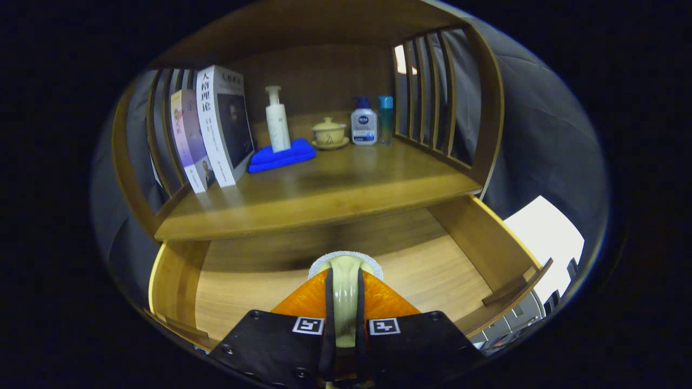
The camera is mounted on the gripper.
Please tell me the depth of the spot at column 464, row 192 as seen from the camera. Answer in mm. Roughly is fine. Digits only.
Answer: 214
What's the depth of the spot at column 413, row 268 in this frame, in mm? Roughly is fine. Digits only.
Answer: 238
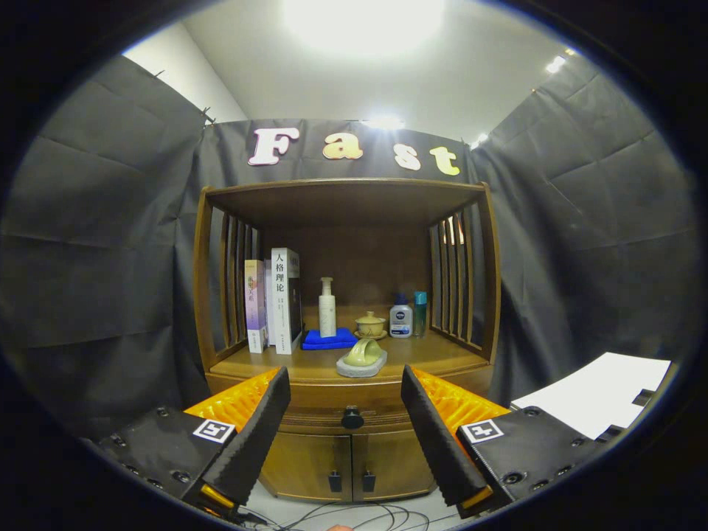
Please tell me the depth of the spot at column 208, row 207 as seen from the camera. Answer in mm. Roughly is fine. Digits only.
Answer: 399
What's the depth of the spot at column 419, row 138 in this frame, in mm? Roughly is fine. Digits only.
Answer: 1536
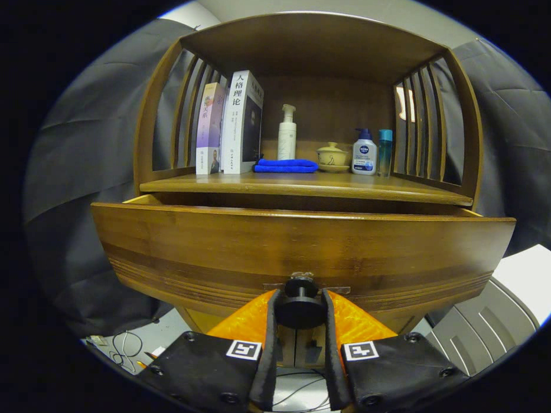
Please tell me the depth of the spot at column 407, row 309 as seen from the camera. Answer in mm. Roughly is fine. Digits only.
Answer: 136
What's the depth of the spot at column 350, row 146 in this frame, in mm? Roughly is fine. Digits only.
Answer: 509
